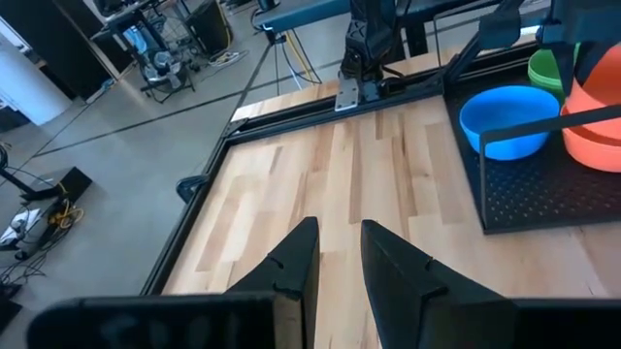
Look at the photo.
In the photo, does the orange mini bowl at x=594, y=149 appear to the left of the hand?
no
Question for the scene: gripper goes 60 centimetres ahead in its facing direction — is the orange mini bowl at x=594, y=149 still beyond it?
no
How far does the hand need to go straight ahead to be even with the black perforated tray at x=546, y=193? No need to be exact.
26 centimetres
Which way to the black perforated tray from the tool tip, left or right?
right
